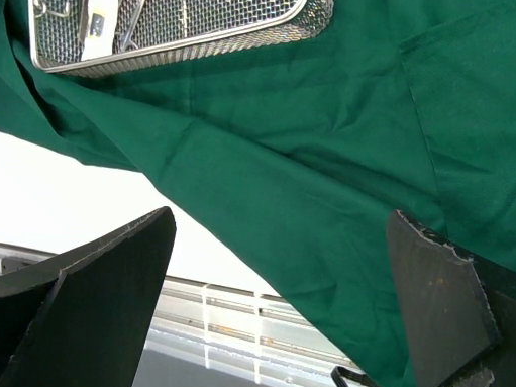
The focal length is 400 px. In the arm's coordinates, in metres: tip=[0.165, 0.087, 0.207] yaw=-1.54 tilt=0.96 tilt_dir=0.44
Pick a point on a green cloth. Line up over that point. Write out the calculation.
Green cloth: at (453, 97)
Going straight down, the gripper lands at: (404, 187)
Offset right in the picture ~ 0.036 m
Offset up in the picture ~ 0.070 m
Picture right, in the arm's axes = (cos(yaw), sin(yaw)) = (cos(-1.54), sin(-1.54)) = (0.031, -1.000)
Picture up, in the arm's axes = (-sin(yaw), cos(yaw)) = (1.000, 0.031)
Move = offset right * picture right + offset up * picture up = 0.036 * (0.031, -1.000) + 0.070 * (1.000, 0.031) = (0.071, -0.034) m
Goal = tip + move = (0.165, 0.087) + (0.071, -0.034) = (0.236, 0.053) m
Length of the move = sqrt(0.071**2 + (-0.034)**2) = 0.079 m
Lined up to begin with (within 0.02 m)? 0.079 >= 0.02, so no
